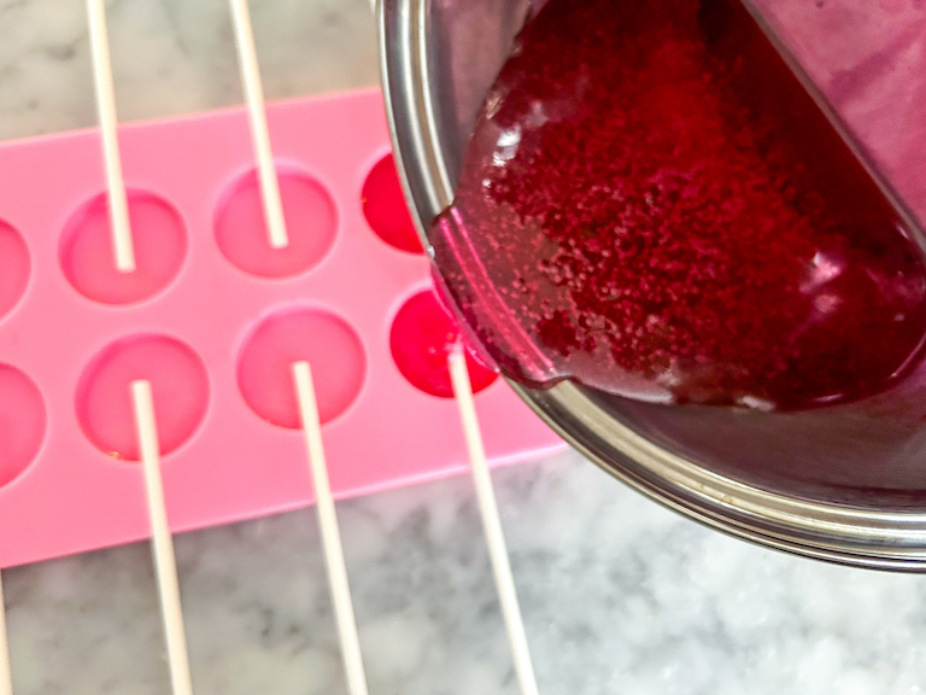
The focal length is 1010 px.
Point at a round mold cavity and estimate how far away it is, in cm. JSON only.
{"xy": [165, 387], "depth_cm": 23.7}
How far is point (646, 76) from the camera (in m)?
0.210
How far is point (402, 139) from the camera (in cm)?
18.5
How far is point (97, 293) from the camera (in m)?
0.239
